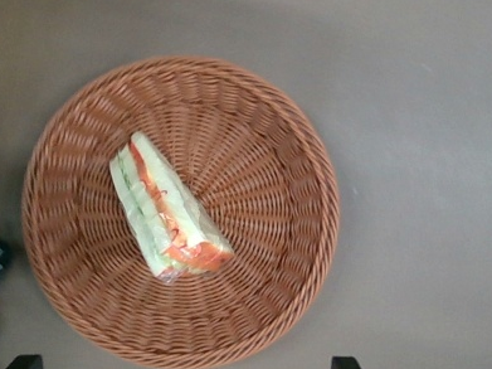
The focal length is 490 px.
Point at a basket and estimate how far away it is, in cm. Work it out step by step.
Pixel: (298, 263)
Endpoints: (22, 213), (339, 213)
Span in pixels = 339 - 22 = 317 px
Physical span ≈ 29.1 cm
Depth = focal length * physical span / span in pixels = 490 * 29.1 / 317 = 45.0 cm
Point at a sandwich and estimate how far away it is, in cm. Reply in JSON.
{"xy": [169, 210], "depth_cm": 39.4}
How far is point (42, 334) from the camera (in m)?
0.519
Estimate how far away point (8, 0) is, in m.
0.479
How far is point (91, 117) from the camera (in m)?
0.455
